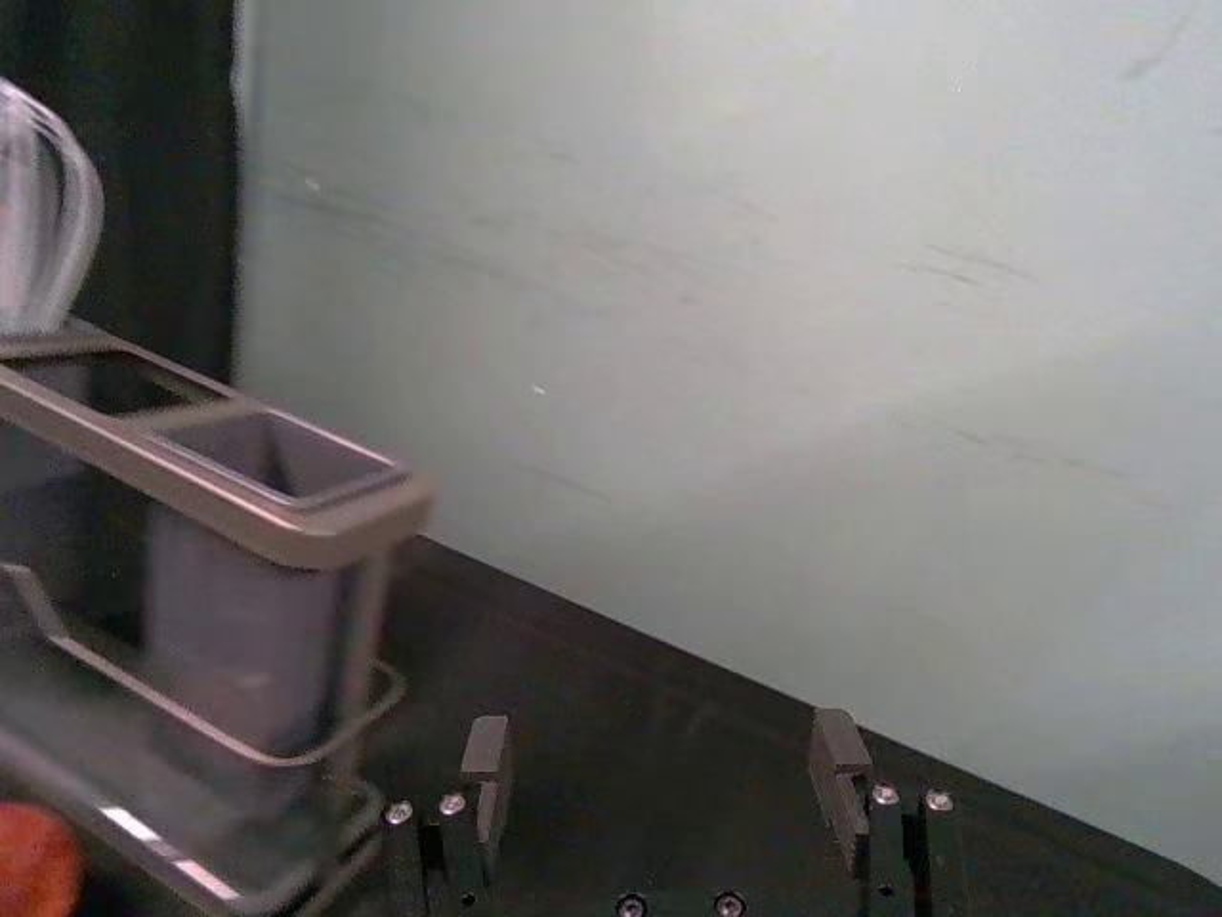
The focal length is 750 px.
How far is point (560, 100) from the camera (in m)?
0.732
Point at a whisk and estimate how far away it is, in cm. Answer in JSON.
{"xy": [35, 272], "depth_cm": 27.4}
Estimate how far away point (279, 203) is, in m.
0.874
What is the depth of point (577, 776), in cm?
37.0
